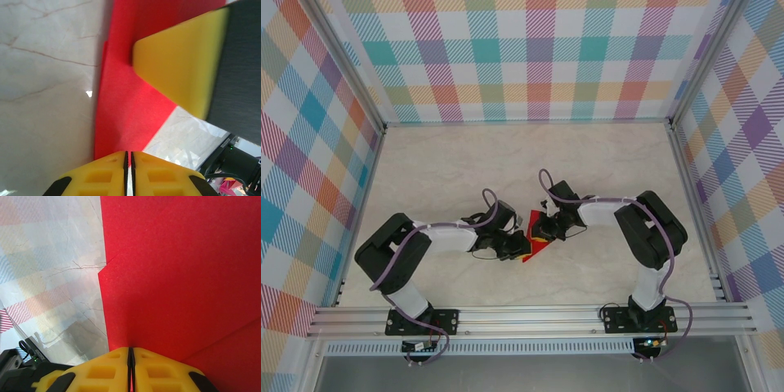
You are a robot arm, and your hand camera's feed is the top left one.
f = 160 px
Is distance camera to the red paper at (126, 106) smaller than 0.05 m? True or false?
False
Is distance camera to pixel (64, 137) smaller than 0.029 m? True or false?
False
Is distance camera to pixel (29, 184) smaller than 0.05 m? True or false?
False
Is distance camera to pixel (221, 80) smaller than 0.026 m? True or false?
False
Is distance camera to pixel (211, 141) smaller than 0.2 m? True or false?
False
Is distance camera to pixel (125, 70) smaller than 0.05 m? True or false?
False
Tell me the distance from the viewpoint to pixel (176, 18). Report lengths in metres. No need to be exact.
Looks like 0.09 m.
